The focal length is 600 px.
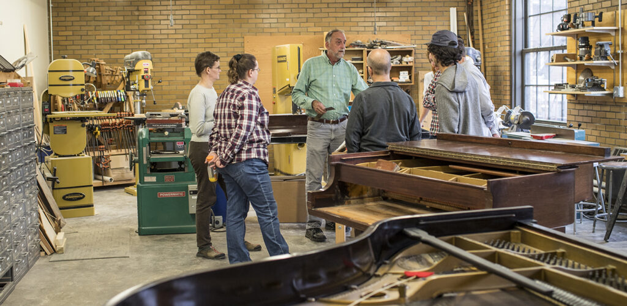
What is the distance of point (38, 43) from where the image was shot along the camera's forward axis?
8953mm

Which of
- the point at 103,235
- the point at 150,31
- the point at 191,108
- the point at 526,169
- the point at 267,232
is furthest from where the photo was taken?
the point at 150,31

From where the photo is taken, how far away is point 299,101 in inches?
217

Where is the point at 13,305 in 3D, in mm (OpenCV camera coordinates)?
(-2040, 1032, 4070)

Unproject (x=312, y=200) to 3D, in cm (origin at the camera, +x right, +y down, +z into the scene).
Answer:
(0, 25, 321)

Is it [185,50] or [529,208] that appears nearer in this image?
[529,208]

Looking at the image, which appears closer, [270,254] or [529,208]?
[529,208]

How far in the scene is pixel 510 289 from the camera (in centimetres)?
178

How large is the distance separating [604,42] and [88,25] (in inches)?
298

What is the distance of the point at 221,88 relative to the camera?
9.99 m

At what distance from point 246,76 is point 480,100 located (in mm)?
1804

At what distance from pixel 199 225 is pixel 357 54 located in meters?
5.57

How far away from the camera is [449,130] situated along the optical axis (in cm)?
410

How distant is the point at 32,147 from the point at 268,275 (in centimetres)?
405

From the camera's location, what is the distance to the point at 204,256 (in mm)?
5082

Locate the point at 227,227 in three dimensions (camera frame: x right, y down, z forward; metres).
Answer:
(-0.61, 0.53, 4.26)

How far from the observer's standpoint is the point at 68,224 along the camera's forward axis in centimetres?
650

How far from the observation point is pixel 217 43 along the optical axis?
991cm

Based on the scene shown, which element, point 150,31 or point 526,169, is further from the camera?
point 150,31

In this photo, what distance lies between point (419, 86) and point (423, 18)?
1221 millimetres

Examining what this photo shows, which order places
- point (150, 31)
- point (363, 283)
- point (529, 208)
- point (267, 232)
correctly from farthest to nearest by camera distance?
point (150, 31), point (267, 232), point (529, 208), point (363, 283)

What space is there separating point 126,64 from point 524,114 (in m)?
5.44

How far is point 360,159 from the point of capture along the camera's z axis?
11.1 feet
